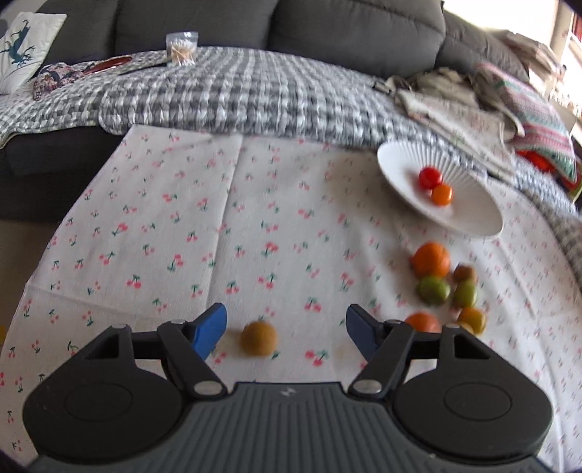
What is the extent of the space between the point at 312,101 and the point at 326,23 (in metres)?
0.544

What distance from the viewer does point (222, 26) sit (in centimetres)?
65.1

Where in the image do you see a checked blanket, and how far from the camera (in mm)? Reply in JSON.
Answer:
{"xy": [255, 91], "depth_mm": 393}

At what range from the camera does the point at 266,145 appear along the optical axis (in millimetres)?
387

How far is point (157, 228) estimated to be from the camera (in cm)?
25.3

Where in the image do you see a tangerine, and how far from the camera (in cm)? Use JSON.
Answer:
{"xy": [431, 259], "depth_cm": 24.8}

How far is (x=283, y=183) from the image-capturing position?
0.330 m

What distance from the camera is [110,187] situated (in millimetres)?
281

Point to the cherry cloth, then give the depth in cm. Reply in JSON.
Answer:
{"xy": [164, 218], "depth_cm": 26.3}

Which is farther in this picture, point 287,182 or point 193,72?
point 193,72

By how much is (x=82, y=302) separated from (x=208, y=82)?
0.380m

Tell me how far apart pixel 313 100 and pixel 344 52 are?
49.6 cm

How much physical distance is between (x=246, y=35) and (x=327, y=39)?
0.265 metres

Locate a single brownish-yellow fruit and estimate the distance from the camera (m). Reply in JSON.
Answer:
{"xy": [259, 338], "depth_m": 0.177}

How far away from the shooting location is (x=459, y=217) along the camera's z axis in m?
0.341

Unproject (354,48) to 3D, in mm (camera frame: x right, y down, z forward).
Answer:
(216, -632, 688)

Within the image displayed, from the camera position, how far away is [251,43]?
705 millimetres

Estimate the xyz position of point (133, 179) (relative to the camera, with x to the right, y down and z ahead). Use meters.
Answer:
(-0.194, -0.082, 0.297)

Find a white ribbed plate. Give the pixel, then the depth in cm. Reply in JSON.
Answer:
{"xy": [469, 215], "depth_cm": 34.0}

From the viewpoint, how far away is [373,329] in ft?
0.344

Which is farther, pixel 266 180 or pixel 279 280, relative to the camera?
pixel 266 180

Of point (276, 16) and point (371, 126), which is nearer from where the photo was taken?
point (371, 126)
